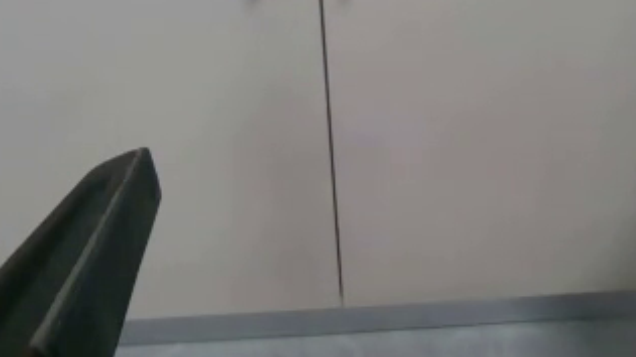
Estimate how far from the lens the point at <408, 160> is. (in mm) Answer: 734 millimeters.
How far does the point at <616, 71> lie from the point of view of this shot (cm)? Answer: 67 centimeters.
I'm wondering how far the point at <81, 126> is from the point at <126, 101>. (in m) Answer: 0.06 meters.
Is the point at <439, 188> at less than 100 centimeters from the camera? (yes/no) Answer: Yes.
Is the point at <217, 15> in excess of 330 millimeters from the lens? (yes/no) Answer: Yes.
